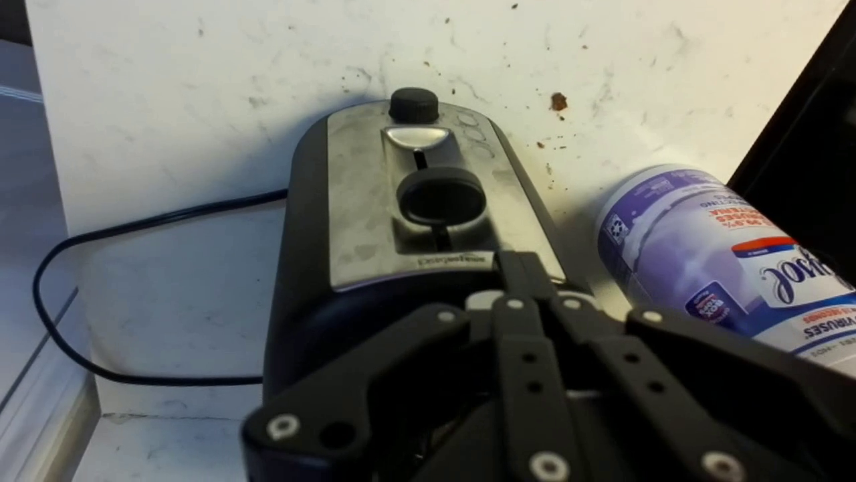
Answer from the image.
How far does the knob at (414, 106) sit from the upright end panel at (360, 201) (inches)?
Approximately 3.1 in.
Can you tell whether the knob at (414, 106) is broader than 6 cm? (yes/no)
no
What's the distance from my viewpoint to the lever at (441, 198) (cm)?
20.6 cm, roughly.
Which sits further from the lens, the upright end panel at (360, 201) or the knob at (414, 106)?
The more distant is the knob.
